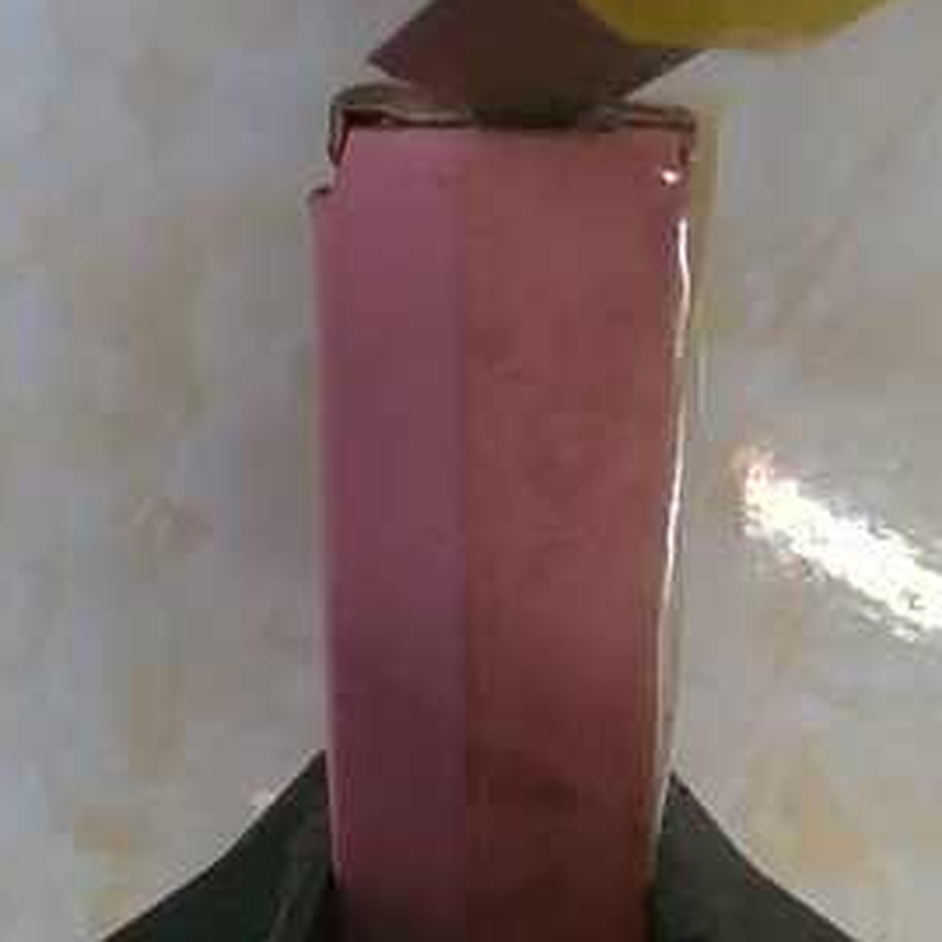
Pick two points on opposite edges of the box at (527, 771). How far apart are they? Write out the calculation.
Real size ≈ 2.5 cm
Edge pixels: (329, 763), (664, 778)
Size in the image = sqrt((664 - 329)^2 + (778 - 763)^2) = 335 px
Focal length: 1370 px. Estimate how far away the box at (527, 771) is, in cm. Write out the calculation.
Depth = focal length * real size / size in the image = 1370 * 2.5 / 335 = 10.2 cm
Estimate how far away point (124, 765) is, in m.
0.193
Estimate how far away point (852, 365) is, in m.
0.170
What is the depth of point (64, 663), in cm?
18.9
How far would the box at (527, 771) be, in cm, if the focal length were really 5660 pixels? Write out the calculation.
Depth = focal length * real size / size in the image = 5660 * 2.5 / 335 = 42.2 cm
